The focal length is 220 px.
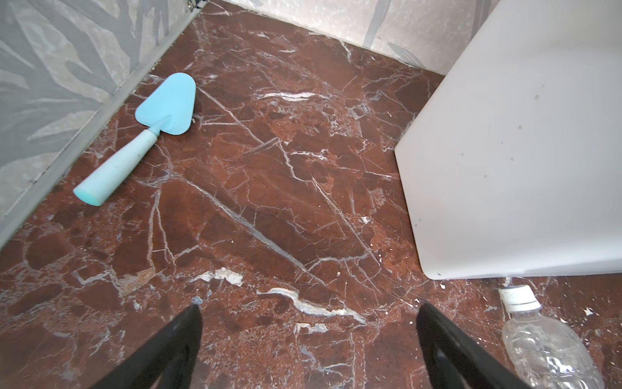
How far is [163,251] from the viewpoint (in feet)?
0.795

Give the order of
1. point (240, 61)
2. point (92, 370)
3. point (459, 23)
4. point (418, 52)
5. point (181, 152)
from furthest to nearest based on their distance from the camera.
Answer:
point (418, 52)
point (459, 23)
point (240, 61)
point (181, 152)
point (92, 370)

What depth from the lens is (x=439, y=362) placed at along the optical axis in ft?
0.267

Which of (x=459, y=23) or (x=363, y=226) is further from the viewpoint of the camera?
(x=459, y=23)

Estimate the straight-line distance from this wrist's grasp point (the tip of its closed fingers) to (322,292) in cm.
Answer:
16.8

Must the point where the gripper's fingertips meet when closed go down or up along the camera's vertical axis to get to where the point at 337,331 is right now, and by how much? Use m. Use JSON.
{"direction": "down", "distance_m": 0.090}

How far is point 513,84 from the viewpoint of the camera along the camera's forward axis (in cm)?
18.0

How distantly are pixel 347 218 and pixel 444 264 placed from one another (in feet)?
0.395

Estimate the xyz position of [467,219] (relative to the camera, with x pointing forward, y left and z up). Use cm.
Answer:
(21.5, -15.6, -2.4)

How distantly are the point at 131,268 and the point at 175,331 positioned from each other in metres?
0.210

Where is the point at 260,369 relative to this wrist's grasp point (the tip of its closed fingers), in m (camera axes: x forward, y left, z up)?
(0.120, 0.048, -0.111)

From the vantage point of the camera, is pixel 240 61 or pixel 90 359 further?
pixel 240 61

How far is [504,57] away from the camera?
0.187m

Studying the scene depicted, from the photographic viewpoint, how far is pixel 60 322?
0.667ft

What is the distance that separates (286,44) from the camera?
422 mm

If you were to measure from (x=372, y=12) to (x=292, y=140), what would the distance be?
12.86 inches

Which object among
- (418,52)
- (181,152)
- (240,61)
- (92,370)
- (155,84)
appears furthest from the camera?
(418,52)

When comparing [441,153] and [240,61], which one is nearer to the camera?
[441,153]

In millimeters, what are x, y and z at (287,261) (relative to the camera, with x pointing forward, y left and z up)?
(260, 26, -76)

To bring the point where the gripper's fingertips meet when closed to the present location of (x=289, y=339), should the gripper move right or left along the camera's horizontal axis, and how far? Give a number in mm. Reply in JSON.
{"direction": "left", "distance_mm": 21}

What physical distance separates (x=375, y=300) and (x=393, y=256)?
0.058 m

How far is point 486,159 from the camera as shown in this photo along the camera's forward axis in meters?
0.199

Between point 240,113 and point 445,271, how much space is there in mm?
339

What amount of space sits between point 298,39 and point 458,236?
0.428 metres

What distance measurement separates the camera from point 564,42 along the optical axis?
0.151m

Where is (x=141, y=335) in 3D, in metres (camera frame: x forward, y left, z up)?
(0.209, 0.162, -0.128)

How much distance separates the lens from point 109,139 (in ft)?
0.933
